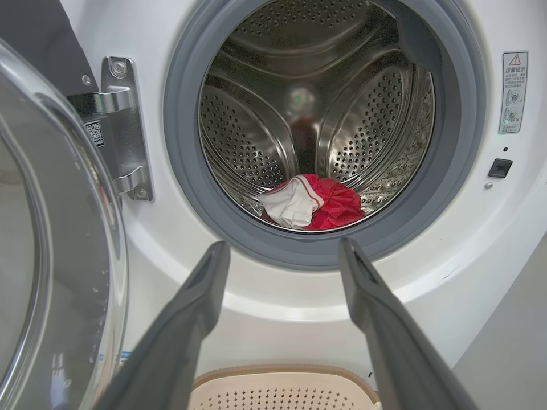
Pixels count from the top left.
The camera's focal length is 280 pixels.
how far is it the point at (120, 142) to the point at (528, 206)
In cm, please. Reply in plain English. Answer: A straight line from the point at (120, 142) to the point at (528, 206) would be 42.4 cm long.
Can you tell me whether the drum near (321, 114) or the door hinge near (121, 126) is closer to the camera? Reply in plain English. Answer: Between the drum near (321, 114) and the door hinge near (121, 126), the one closer to the camera is the door hinge.
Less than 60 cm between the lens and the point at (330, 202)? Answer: Yes.
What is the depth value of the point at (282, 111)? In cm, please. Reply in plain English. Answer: Measured from the camera, the point at (282, 111) is 56.6 cm away.
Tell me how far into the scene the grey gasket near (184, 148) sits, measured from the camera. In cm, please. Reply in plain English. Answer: The grey gasket near (184, 148) sits 27.5 cm from the camera.
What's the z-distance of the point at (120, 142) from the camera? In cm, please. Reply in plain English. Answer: In camera coordinates, the point at (120, 142) has a depth of 25.8 cm.
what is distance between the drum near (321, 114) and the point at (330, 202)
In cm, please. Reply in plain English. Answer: The estimated distance from the point at (330, 202) to the drum near (321, 114) is 22.6 cm.
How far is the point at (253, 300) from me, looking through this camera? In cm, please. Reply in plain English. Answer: The camera sees the point at (253, 300) at a depth of 37.3 cm.
